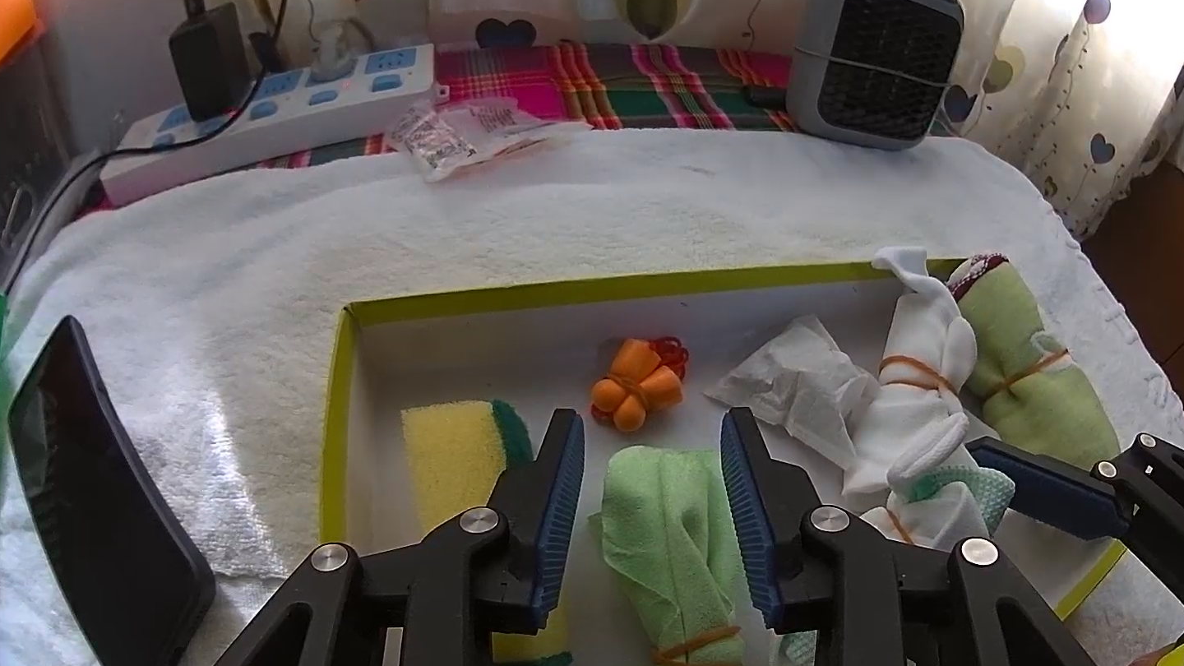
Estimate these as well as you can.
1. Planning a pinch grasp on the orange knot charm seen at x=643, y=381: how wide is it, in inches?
Looks like 0.9 in.
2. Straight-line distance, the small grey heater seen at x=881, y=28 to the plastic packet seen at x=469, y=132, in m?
My estimate is 0.250 m.
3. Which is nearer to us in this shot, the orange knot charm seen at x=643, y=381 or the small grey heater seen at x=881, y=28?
The orange knot charm, it seems.
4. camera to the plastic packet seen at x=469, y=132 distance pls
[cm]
Roughly 23.8 cm.
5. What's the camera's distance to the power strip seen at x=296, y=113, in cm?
Estimated at 22.7 cm.
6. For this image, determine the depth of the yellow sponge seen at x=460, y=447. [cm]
It's 11.1 cm away.
